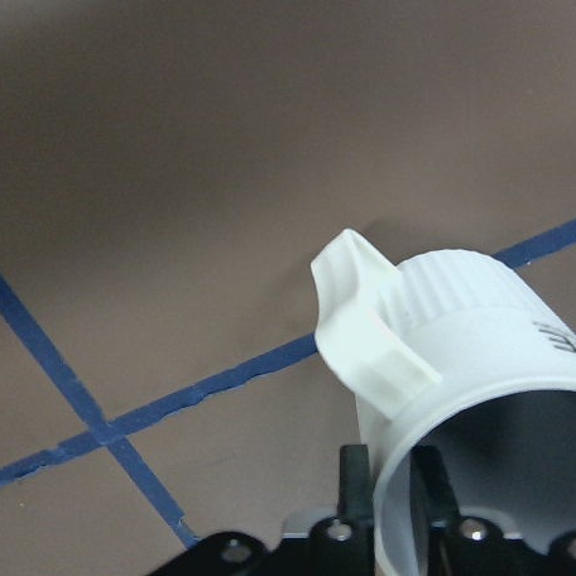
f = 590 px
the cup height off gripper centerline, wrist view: up 1.5 inches
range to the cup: 5.9 inches
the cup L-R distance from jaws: right 0.6 inches
